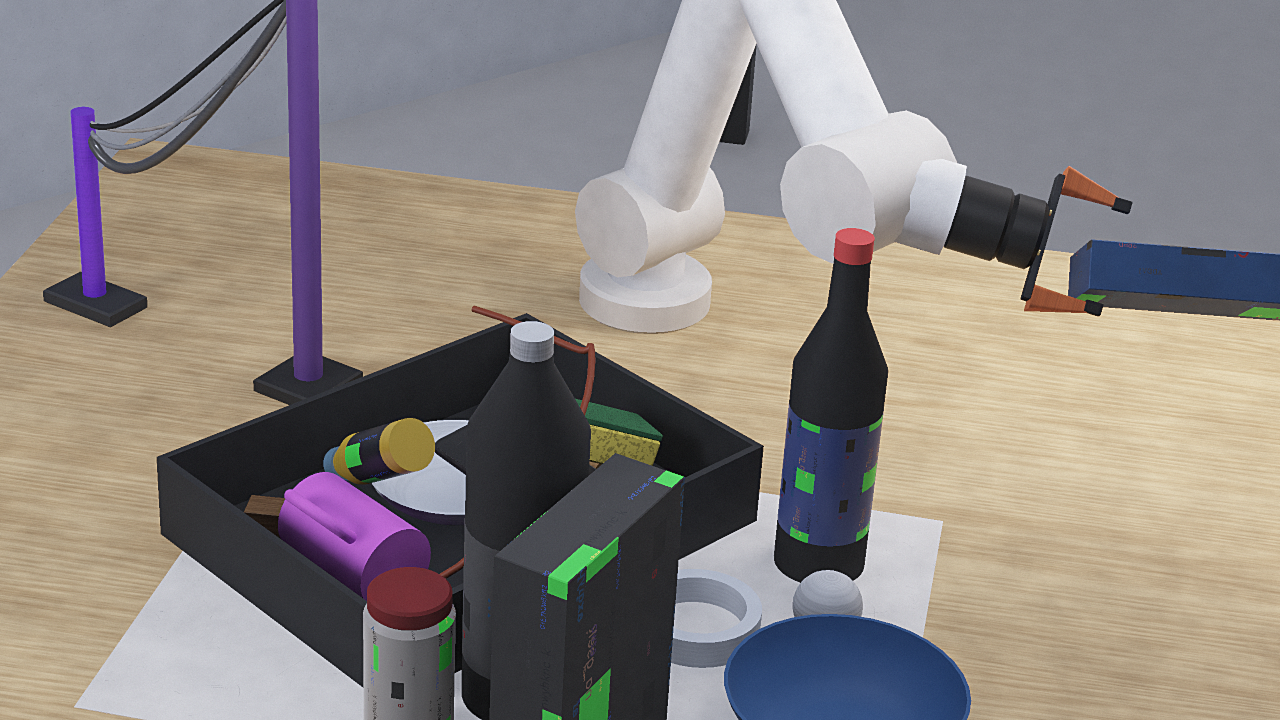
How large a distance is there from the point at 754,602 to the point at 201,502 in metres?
0.447

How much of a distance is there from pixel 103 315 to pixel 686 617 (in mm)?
702

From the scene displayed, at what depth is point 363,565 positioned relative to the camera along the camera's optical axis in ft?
5.862

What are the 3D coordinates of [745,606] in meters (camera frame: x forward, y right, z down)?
(1.826, 0.083, 0.195)

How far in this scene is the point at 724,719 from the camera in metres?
1.732

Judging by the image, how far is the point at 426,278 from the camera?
233.3 cm

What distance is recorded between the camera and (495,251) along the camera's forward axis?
2394mm

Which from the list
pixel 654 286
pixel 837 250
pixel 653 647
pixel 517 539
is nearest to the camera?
pixel 517 539

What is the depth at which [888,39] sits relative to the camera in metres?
5.176

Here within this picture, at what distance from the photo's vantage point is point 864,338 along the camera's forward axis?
1.802 metres

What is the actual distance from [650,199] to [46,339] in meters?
0.586

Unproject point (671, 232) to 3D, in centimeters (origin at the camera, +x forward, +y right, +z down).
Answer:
(221.5, 3.0, -12.2)

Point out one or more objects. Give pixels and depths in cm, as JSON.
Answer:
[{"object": "ball", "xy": [827, 595], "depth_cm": 179.5}, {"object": "jar", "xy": [409, 646], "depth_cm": 157.6}]

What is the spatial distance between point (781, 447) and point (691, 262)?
305 millimetres

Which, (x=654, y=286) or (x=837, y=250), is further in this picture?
(x=654, y=286)

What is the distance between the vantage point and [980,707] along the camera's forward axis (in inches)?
69.40

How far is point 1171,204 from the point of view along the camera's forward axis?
4.483 meters

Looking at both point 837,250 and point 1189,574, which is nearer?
point 837,250
